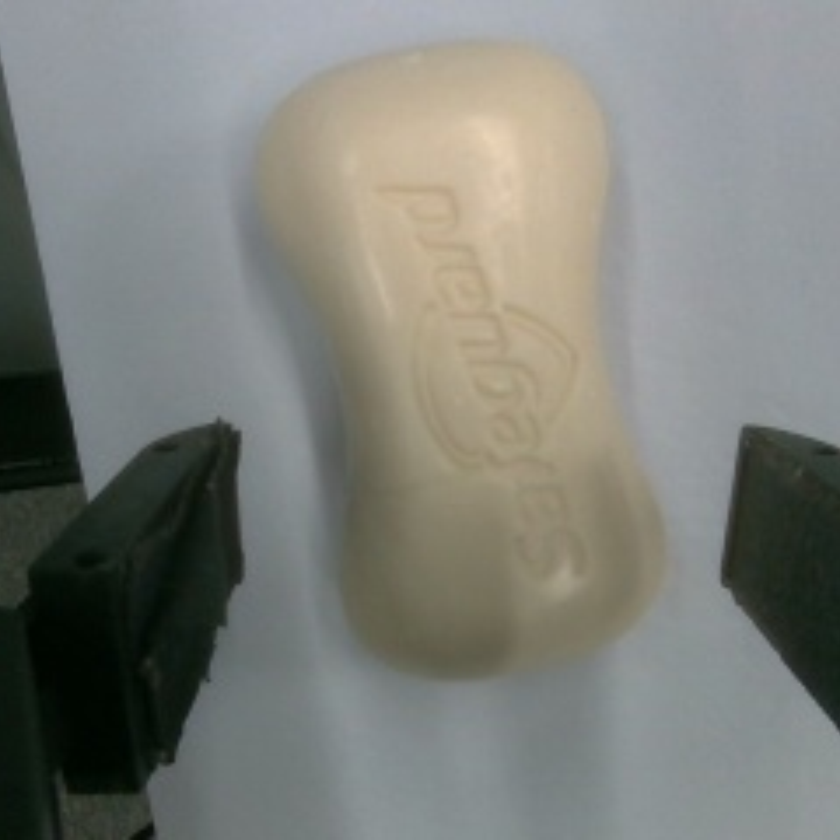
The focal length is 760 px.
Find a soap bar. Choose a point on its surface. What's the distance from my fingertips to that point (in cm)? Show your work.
Where the fingertips would meet: pixel (471, 463), depth ≈ 11.2 cm
Soap bar: pixel (435, 148), depth ≈ 10.5 cm
Forward = object depth - fingertip depth = 10.5 - 11.2 = -0.7 cm
Right of the fingertips ≈ -0.5 cm
Down from the fingertips ≈ -4.4 cm
Total distance = √(forward² + right² + down²) = √((-0.7)² + (-0.5)² + (-4.4)²) = 4.5 cm
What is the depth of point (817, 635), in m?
0.083
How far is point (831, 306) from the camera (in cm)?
14.1
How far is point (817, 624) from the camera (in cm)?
8.3
